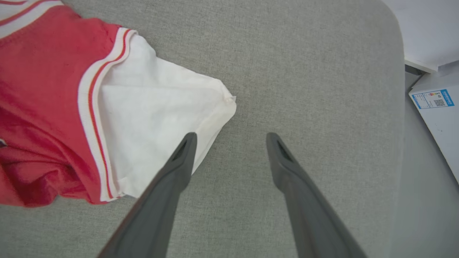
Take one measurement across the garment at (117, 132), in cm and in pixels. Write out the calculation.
True size ≈ 15.5 cm
Opposite edges: (117, 25), (117, 197)
Size in pixels = 197 - 25 = 172 px
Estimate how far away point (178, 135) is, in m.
0.157
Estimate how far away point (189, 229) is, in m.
0.169
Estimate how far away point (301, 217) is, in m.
0.064
